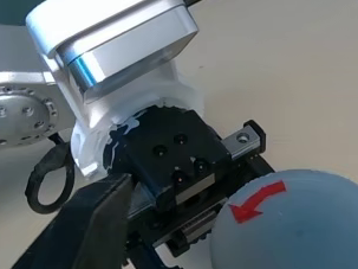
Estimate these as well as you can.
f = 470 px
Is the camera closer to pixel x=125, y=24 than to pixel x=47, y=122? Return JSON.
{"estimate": true}
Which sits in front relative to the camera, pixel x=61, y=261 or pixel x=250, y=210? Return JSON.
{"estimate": "pixel x=61, y=261"}
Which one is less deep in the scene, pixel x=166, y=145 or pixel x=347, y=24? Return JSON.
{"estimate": "pixel x=166, y=145"}
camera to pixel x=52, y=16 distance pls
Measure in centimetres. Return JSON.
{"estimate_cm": 17}
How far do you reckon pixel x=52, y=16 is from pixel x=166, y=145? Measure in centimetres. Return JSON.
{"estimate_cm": 7}
